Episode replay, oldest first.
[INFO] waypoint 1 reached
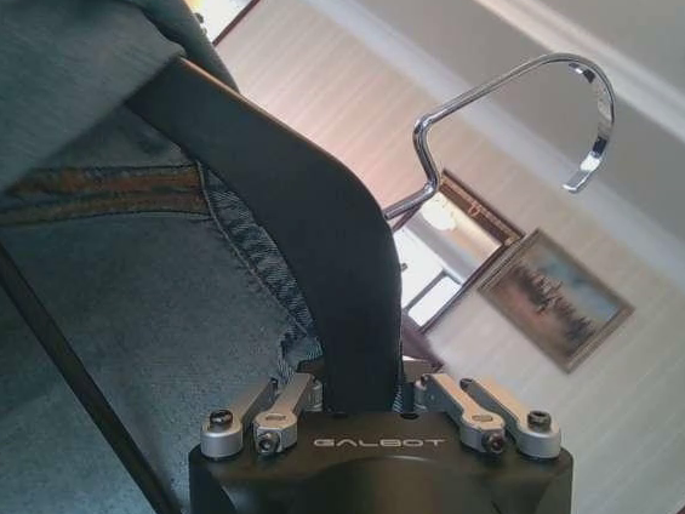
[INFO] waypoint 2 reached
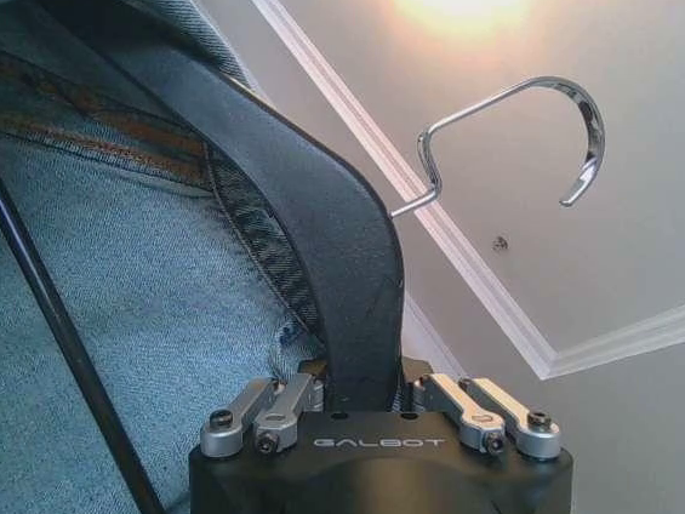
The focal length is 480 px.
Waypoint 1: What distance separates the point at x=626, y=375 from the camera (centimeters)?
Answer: 293
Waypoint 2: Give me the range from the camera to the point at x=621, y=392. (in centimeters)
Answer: 204
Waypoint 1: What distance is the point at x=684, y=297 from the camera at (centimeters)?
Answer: 293
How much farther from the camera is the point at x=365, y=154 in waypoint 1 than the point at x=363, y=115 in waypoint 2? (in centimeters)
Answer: 54
